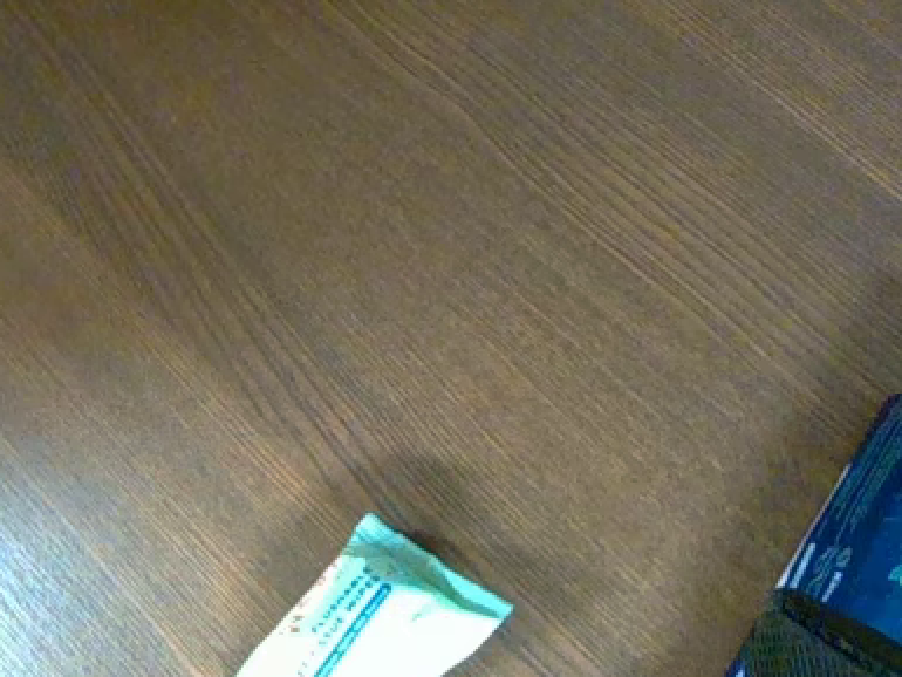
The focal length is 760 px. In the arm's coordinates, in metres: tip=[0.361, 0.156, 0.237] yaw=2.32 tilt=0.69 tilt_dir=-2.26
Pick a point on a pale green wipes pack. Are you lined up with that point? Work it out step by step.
Pale green wipes pack: at (392, 619)
Spot straight below the gripper: (436, 574)
Offset right in the image ≈ -0.016 m
Offset up in the image ≈ -0.017 m
Image right, in the arm's axes = (cos(yaw), sin(yaw)) = (cos(2.32), sin(2.32)) = (-0.681, 0.732)
Image up, in the arm's axes = (-sin(yaw), cos(yaw)) = (-0.732, -0.681)
Move = offset right · image right + offset up · image up = -0.016 · (-0.681, 0.732) + (-0.017) · (-0.732, -0.681) = (0.023, 0.000) m
New position = tip + move = (0.361, 0.156) + (0.023, 0.000) = (0.384, 0.156) m
Length of the move = √(0.023² + 0.000²) = 0.023 m
Lined up (within 0.02 m)? 0.023 ≥ 0.02, so no
